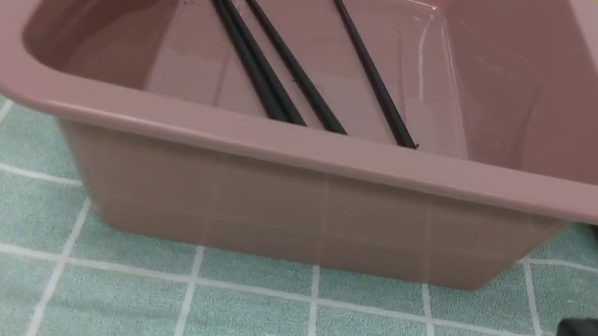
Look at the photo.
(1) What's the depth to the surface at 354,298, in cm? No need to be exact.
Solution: Roughly 27 cm from the viewpoint.
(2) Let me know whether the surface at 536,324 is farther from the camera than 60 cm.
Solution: no
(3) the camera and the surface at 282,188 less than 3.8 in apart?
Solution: no
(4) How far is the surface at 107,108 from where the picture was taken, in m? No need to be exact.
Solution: It's 0.19 m away.
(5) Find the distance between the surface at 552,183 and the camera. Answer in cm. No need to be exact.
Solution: About 21 cm from the camera.
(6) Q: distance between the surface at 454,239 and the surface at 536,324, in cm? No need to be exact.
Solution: They're about 7 cm apart.
